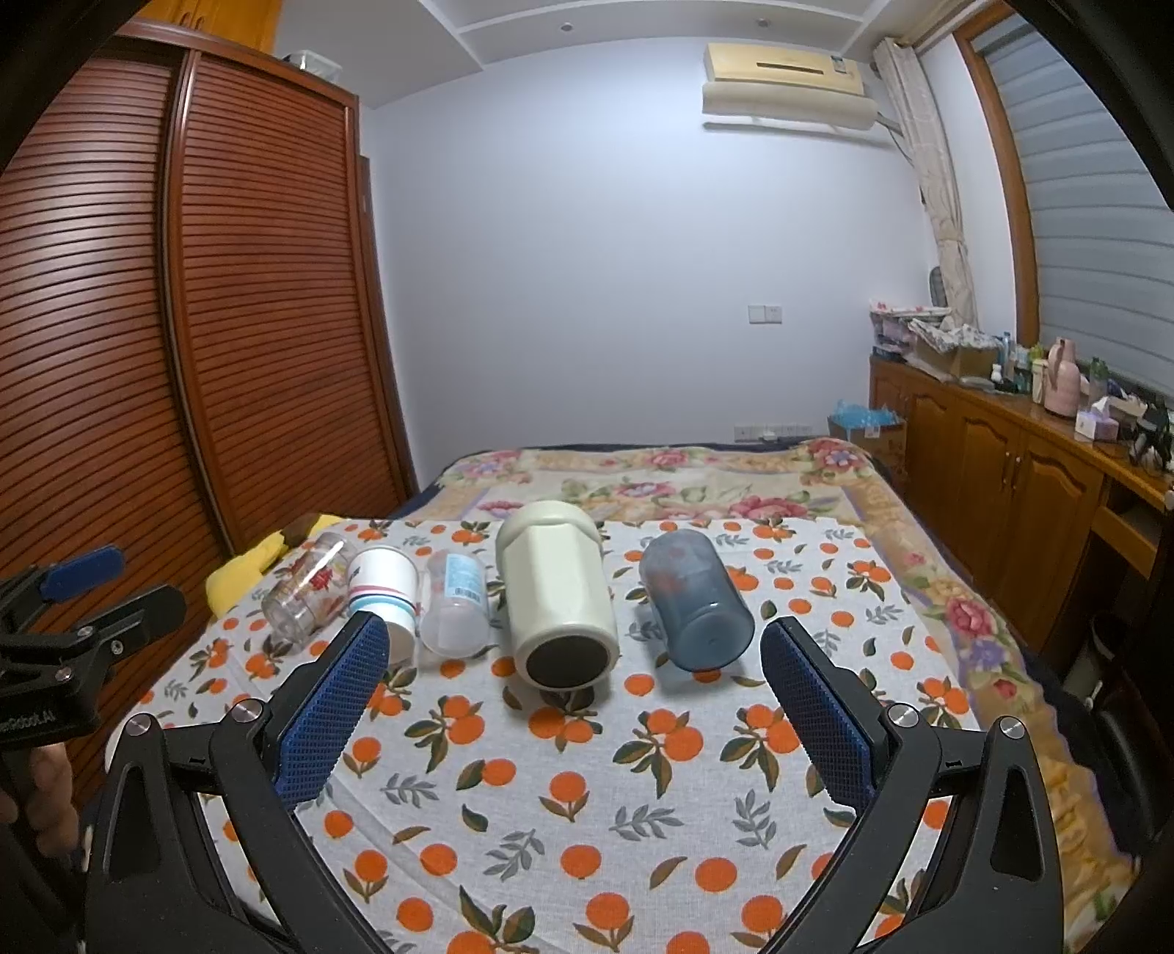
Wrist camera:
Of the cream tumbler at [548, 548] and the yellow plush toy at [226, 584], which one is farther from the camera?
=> the yellow plush toy
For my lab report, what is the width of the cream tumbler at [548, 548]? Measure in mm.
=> 70 mm
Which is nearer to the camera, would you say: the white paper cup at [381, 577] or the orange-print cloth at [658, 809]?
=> the orange-print cloth
